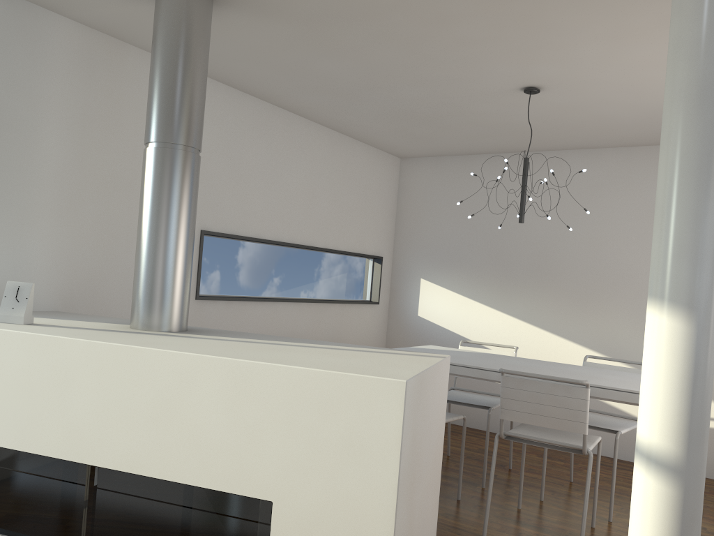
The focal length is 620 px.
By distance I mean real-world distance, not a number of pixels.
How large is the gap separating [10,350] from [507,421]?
3.69 m

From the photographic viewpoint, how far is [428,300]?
205 inches

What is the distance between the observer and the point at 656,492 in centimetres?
138

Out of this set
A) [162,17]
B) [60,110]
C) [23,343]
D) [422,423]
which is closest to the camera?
[422,423]

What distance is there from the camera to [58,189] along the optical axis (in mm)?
2867

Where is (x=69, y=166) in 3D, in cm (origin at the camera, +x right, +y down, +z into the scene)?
(-135, -55, 291)

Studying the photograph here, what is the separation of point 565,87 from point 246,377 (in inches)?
95.3

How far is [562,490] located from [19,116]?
3.36 meters

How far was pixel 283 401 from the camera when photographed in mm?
1749

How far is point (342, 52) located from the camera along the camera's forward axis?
301cm

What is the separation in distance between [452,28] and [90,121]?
5.75 ft

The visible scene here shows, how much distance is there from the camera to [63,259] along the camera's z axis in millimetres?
2914

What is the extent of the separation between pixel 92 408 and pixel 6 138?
4.65 feet

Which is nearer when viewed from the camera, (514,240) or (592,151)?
(592,151)

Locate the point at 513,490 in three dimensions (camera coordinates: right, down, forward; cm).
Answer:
(88, 115, 346)

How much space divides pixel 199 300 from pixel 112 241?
0.66 meters

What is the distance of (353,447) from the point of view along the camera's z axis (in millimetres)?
1683

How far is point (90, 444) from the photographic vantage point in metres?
1.94

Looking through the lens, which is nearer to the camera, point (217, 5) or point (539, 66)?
point (217, 5)

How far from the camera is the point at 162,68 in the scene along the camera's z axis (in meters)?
2.36

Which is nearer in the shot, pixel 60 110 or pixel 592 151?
pixel 60 110

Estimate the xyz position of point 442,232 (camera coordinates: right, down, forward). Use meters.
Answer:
(0.71, -0.44, 5.16)

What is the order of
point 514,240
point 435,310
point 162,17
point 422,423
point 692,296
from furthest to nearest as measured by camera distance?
point 435,310 → point 514,240 → point 162,17 → point 422,423 → point 692,296
